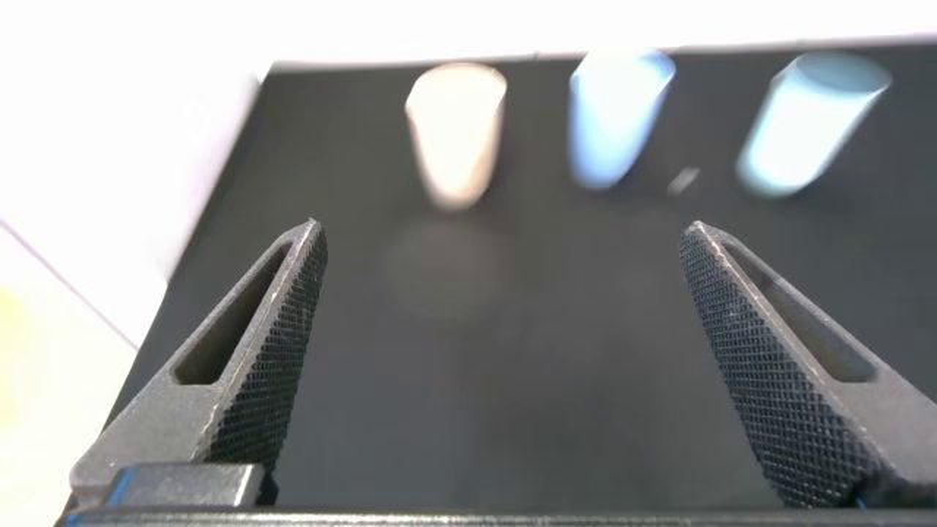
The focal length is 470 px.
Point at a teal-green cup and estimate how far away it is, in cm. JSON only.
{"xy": [808, 120], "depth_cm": 39.3}
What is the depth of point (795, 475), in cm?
7.9
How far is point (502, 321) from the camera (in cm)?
37.0
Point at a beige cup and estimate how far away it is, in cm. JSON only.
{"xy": [456, 129], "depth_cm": 38.7}
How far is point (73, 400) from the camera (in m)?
0.34
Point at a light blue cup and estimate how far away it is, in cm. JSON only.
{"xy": [618, 117], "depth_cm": 40.6}
